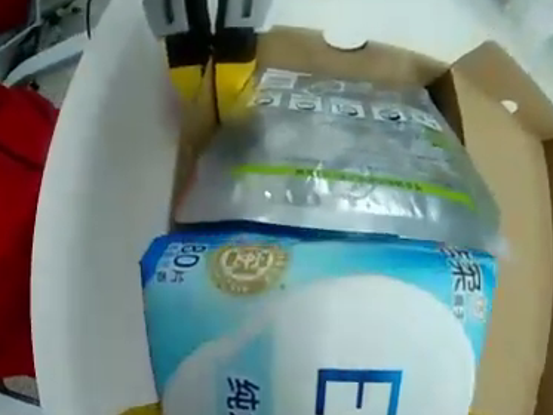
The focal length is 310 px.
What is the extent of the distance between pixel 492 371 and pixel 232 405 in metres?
0.18

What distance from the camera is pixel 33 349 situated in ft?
0.64

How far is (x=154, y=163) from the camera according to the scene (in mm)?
247

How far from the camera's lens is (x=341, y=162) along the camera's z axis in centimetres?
12.4

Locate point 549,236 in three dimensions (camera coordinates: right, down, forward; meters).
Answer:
(0.243, 0.011, 0.201)

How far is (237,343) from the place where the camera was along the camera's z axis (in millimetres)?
60

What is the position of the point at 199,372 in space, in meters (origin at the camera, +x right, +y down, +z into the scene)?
(-0.018, 0.036, 0.060)

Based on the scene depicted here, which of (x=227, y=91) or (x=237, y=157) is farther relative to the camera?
(x=227, y=91)

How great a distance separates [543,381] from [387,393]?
26.7 cm

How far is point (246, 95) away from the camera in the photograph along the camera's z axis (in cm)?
18.1

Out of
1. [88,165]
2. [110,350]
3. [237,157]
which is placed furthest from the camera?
[88,165]

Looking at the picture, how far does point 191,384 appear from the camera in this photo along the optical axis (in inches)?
2.36

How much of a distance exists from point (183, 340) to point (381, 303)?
43 mm

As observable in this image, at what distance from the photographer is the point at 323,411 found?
5.4 cm

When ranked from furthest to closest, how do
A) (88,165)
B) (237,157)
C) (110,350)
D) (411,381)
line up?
(88,165)
(110,350)
(237,157)
(411,381)

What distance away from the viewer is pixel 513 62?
16.7 centimetres

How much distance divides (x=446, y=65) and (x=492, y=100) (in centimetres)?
5.4

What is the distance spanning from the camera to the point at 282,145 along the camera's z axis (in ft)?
0.44

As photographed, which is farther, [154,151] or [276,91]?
[154,151]

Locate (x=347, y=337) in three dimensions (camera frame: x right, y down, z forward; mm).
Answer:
(14, 25, 56)

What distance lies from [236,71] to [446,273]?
6.44 inches

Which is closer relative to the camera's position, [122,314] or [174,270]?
[174,270]

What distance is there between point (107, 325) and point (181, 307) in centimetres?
19.8
